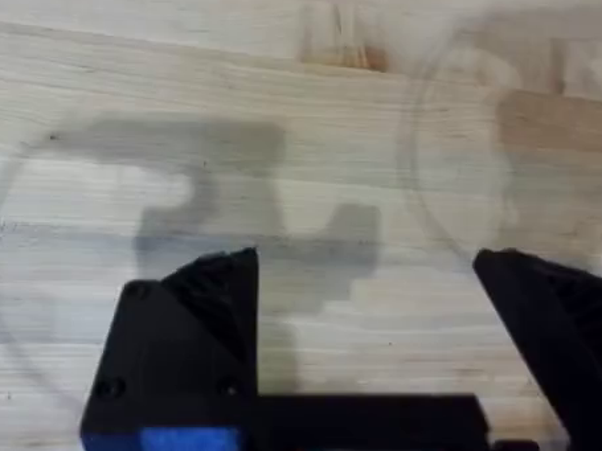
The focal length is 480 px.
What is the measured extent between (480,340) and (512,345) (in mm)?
32

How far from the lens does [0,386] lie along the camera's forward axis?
34.3 centimetres

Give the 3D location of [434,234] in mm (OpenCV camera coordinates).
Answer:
(113, 8, 423)

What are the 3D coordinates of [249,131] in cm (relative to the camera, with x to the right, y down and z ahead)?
(-4.0, -7.3, 37.0)

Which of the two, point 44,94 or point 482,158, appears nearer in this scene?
point 44,94

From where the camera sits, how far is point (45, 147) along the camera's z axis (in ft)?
1.09

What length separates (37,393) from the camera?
351 mm

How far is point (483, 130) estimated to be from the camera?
1.389ft

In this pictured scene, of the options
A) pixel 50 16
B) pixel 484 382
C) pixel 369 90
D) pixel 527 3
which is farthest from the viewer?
pixel 484 382

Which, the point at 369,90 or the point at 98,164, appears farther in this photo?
the point at 369,90

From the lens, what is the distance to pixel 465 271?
17.16 inches

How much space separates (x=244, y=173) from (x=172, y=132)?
62mm

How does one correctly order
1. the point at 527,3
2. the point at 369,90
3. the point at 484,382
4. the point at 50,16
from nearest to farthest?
the point at 50,16 → the point at 369,90 → the point at 527,3 → the point at 484,382

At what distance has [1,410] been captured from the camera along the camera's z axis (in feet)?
1.13

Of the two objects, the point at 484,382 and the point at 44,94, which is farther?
the point at 484,382

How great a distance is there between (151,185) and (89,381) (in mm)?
159

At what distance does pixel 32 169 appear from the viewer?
1.087 feet

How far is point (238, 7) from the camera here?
1.171 ft

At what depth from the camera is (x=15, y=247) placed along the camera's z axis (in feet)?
1.10

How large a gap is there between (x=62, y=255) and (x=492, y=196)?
1.169ft

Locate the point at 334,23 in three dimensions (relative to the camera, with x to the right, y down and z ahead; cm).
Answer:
(2.5, -15.7, 37.8)

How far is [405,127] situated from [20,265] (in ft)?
1.04

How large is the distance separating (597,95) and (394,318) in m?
0.27
